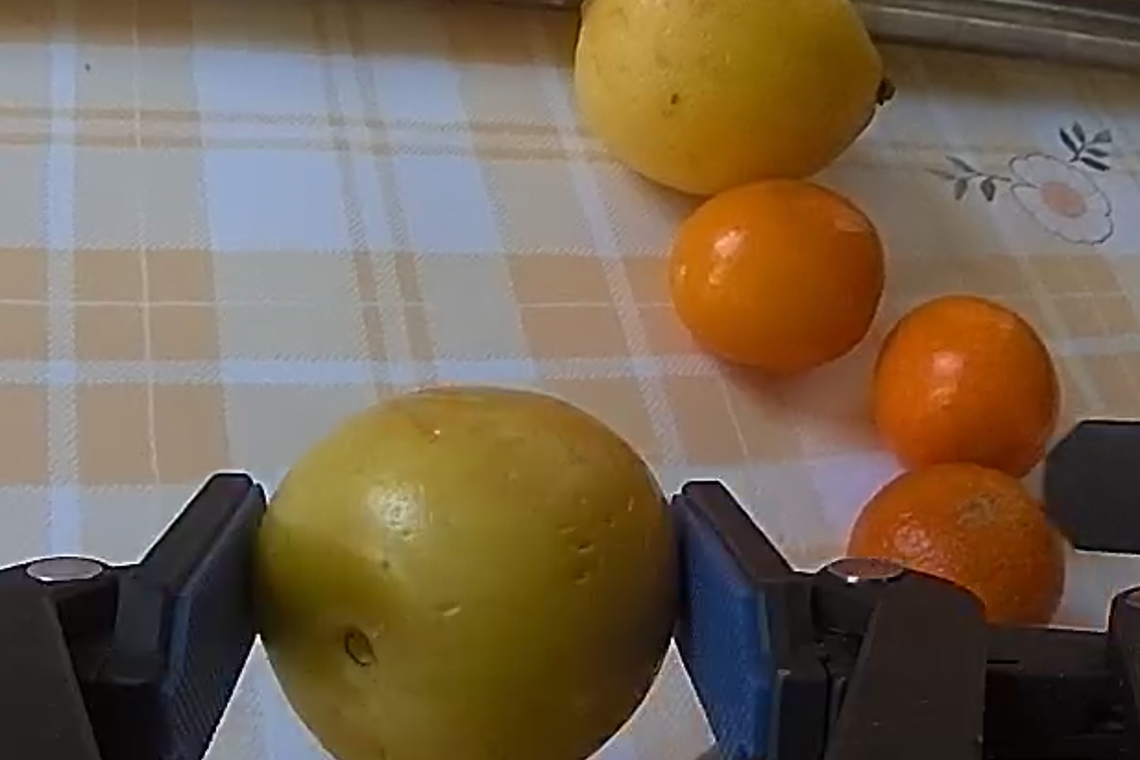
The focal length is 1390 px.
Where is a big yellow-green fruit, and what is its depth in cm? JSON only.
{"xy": [468, 568], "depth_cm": 11.6}
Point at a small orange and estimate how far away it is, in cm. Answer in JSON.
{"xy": [776, 269], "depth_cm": 24.3}
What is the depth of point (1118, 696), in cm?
8.3
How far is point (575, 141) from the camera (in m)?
0.290
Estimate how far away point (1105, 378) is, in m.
0.280
